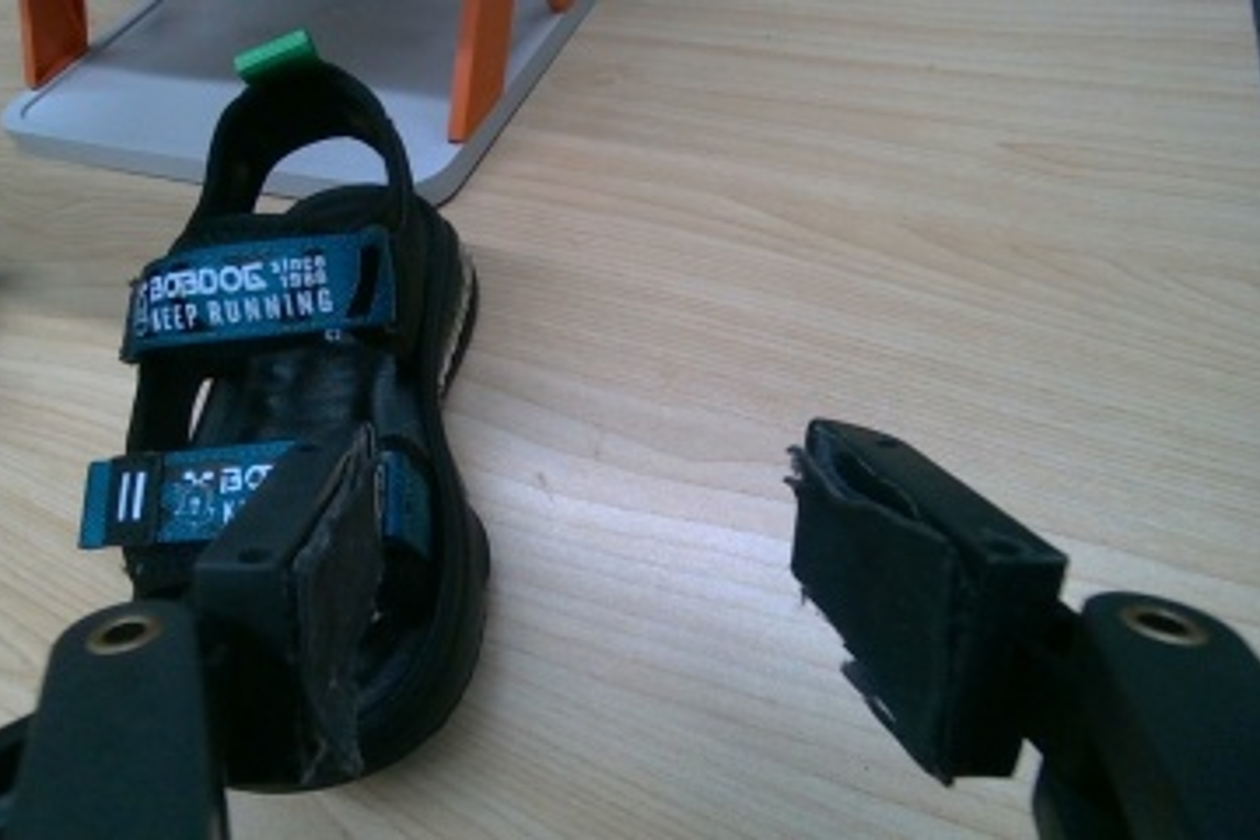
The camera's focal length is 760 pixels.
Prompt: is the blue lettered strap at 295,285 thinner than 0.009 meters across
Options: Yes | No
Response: No

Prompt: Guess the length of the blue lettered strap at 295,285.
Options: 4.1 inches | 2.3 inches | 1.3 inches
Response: 2.3 inches

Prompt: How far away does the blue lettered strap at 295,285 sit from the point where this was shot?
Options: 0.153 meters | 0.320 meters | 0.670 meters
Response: 0.153 meters

